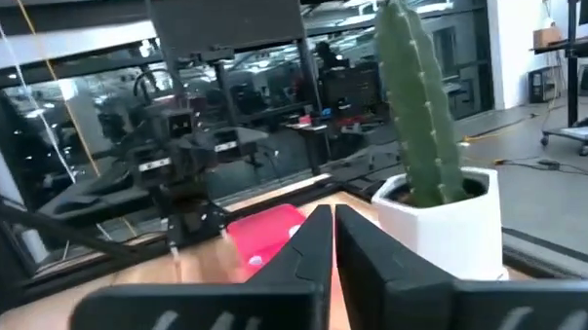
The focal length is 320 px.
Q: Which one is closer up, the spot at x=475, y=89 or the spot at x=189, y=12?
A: spot at x=189, y=12
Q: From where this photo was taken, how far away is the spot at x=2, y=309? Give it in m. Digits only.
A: 0.59
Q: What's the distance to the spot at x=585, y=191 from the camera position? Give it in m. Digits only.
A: 2.15
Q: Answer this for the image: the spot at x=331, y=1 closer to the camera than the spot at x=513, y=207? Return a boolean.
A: false
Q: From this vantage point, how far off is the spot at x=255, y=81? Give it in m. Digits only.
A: 3.56
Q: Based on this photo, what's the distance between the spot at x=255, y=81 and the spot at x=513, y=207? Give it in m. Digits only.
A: 2.72
